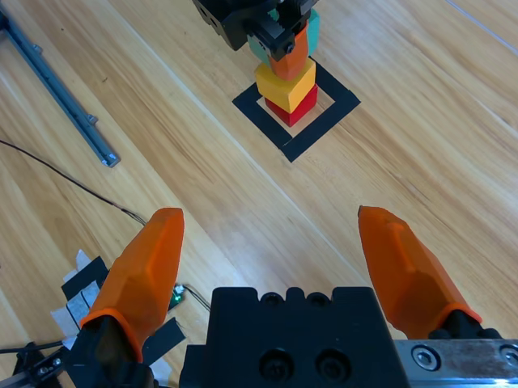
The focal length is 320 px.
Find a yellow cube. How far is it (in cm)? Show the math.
Location: (286, 94)
Edges: (258, 90), (314, 84)
Apparent size = √((314 − 258)² + (90 − 84)²) = 56 px
Physical size ≈ 5.3 cm
Depth = focal length × physical size / apparent size = 320 × 5.3 / 56 = 30.3 cm
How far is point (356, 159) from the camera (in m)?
0.337
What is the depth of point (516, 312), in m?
0.293
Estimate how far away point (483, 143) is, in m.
0.323
